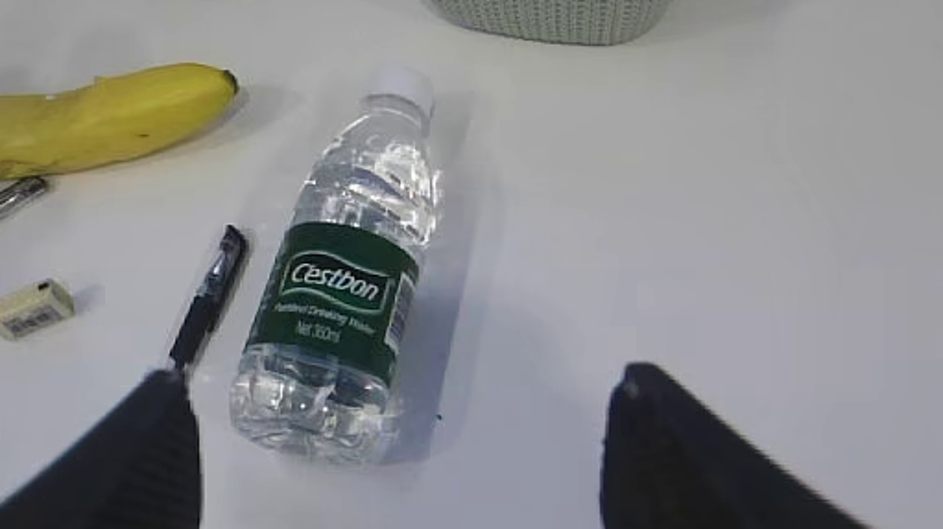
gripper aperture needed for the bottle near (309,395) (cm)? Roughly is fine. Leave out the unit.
6
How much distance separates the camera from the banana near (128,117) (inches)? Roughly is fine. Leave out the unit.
17
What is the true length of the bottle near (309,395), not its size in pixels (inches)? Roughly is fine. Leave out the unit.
7
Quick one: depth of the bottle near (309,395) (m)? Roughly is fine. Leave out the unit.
0.33
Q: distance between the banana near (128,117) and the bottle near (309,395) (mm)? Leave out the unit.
183
